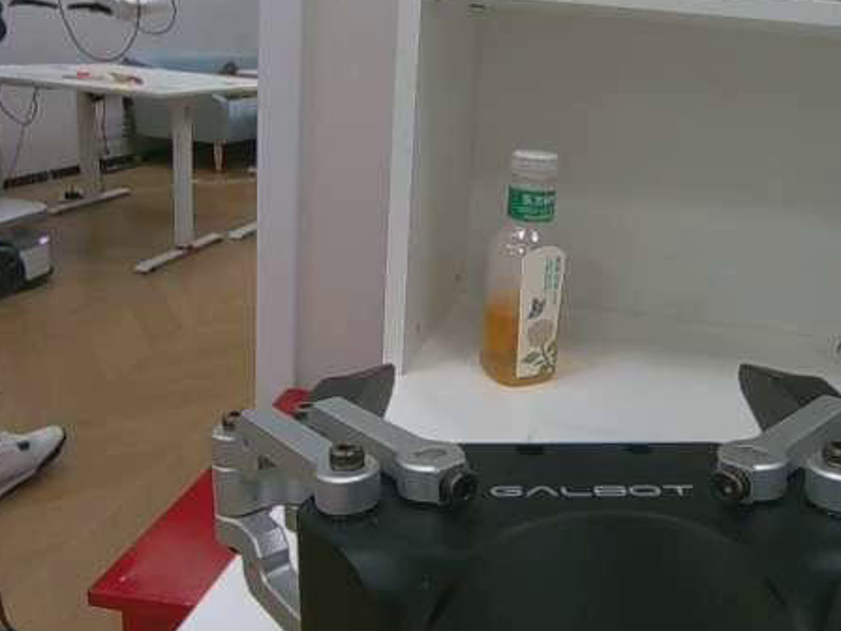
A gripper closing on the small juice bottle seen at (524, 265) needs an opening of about 0.068 metres.
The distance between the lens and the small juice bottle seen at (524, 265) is 0.622 metres.
